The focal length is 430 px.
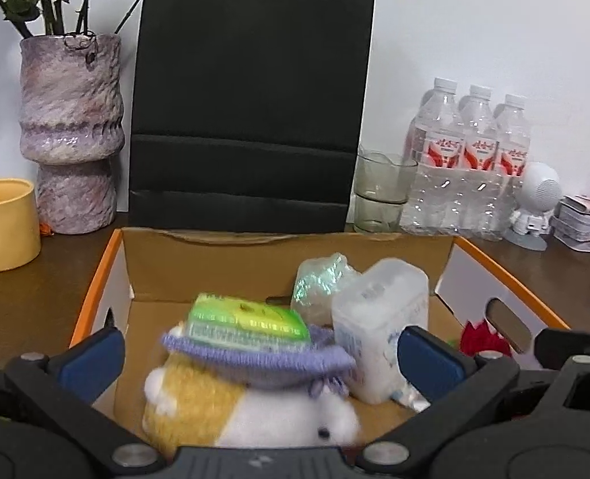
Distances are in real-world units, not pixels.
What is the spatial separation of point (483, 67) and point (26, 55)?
0.62 m

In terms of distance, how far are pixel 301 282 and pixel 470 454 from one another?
28.7 centimetres

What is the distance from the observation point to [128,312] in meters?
0.34

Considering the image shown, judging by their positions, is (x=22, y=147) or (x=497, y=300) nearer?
(x=497, y=300)

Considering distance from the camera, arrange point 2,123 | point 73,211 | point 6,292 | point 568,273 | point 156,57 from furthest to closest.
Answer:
point 568,273, point 2,123, point 73,211, point 156,57, point 6,292

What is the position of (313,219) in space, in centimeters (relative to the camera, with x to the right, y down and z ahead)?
(2.1, -2.3, 50.0)

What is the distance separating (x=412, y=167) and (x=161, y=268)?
1.177ft

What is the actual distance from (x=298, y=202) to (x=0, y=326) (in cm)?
34.0

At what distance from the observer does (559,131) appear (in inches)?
24.64

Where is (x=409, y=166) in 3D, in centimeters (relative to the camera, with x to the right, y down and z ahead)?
(15.4, -9.6, 55.7)

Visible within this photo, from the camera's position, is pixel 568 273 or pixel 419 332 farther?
pixel 568 273

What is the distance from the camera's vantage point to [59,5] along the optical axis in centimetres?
35.0

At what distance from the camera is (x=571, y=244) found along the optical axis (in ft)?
2.11

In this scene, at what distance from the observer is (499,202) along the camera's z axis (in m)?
0.61

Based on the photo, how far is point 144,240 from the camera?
34.7cm

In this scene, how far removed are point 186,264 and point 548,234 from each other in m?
0.66

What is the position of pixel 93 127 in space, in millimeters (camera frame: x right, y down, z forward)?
(-224, -125, 430)

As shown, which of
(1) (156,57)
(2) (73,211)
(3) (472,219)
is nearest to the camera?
(1) (156,57)

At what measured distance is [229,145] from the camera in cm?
45.6

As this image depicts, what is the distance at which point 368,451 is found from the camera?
6.3 centimetres

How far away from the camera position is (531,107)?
1.976ft

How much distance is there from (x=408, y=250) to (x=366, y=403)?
17.2 cm

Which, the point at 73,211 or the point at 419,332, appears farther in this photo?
the point at 73,211
